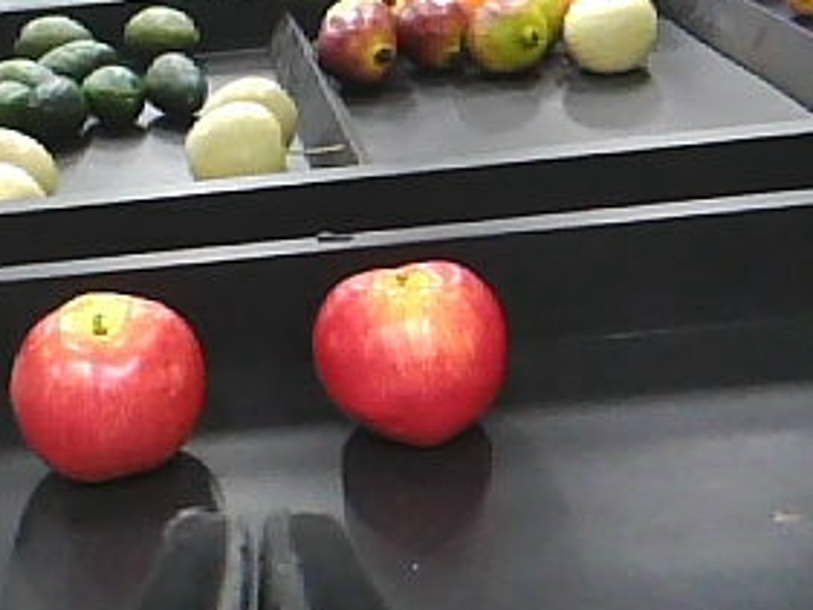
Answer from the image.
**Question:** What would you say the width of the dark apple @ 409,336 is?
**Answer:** 10 cm

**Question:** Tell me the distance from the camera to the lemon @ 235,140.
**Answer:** 104 cm

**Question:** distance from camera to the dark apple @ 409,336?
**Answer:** 69 cm

